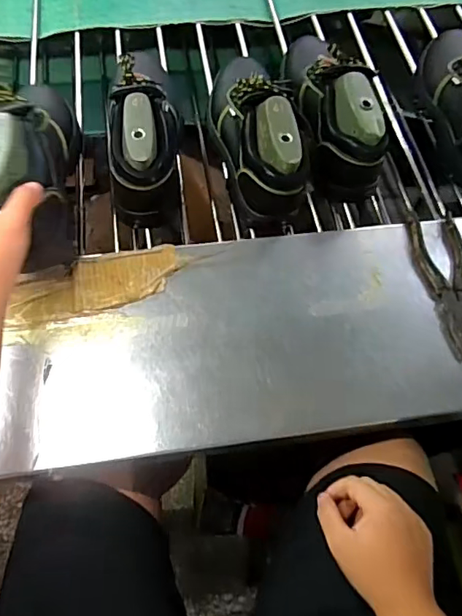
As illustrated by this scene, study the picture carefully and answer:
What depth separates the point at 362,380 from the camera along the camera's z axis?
2.029 feet

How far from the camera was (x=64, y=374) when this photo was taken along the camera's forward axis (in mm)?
579

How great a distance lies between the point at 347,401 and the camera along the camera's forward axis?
0.608 m

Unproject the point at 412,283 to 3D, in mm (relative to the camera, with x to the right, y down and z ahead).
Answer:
(224, -34, 676)

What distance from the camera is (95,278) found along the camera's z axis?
0.613m

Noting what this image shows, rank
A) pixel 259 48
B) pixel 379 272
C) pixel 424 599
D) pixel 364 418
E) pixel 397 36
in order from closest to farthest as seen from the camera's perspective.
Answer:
pixel 424 599 → pixel 364 418 → pixel 379 272 → pixel 397 36 → pixel 259 48

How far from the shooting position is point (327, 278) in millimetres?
661

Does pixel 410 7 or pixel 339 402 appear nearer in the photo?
pixel 339 402

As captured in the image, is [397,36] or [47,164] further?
[397,36]

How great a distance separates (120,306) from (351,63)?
1.482 feet

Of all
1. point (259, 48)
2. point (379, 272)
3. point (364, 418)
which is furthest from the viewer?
point (259, 48)

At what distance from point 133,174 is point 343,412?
36.0cm

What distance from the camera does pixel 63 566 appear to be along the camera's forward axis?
0.587m

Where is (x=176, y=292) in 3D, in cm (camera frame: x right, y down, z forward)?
(-6.7, -2.1, 62.3)

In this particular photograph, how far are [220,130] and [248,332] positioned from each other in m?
0.304

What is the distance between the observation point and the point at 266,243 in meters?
0.657

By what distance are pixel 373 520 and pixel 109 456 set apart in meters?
0.257

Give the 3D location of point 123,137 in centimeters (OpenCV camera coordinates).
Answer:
(-13.2, -21.0, 60.9)

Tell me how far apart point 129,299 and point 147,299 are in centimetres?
2.1

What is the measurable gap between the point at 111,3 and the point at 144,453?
2.640 feet

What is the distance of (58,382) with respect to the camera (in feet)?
1.886

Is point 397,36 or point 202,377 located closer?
point 202,377

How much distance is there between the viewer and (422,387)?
2.035 feet
